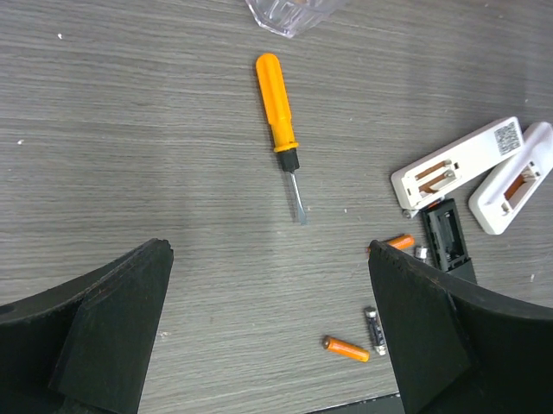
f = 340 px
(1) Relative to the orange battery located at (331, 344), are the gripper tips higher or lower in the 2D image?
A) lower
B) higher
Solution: B) higher
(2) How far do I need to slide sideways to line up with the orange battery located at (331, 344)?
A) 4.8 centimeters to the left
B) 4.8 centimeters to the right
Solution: B) 4.8 centimeters to the right
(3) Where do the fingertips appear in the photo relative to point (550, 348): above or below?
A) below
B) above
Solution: B) above
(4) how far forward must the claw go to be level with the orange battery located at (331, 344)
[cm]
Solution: 1.0 centimeters.
